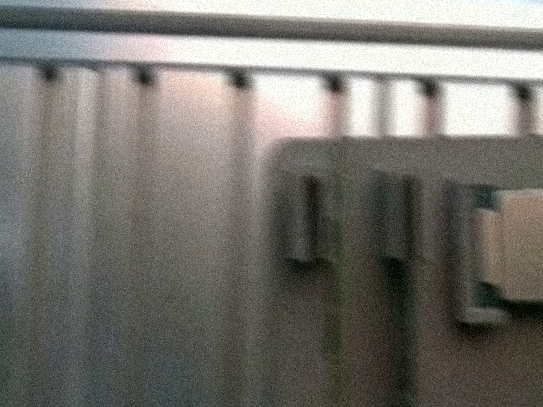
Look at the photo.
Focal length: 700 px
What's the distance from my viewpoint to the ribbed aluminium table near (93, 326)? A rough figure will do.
0.29 metres.

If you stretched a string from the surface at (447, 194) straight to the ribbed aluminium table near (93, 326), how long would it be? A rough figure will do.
0.15 metres.

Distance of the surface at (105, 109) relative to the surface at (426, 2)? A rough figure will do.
0.14 metres.

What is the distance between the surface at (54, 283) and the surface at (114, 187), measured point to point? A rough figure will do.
0.05 metres.

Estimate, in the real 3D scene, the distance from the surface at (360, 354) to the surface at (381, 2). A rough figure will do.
0.15 metres.

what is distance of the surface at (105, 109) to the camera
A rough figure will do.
0.30 metres.

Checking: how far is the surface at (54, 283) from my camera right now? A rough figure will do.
0.29 metres.

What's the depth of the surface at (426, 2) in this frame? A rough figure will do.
0.30 metres.

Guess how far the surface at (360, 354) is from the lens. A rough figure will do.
0.28 metres.

